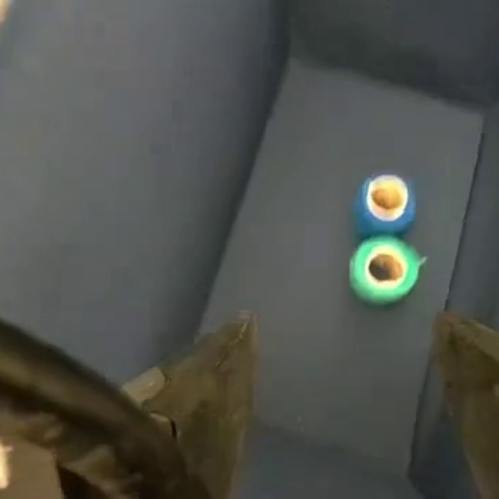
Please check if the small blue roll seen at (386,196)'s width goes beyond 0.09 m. No.
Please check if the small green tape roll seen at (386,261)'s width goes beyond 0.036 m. Yes.
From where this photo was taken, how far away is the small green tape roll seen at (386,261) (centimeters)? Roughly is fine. Roughly 34 cm.
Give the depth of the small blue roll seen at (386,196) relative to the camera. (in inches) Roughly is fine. Roughly 14 in.
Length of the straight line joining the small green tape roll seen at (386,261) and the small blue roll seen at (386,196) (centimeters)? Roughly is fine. Roughly 5 cm.
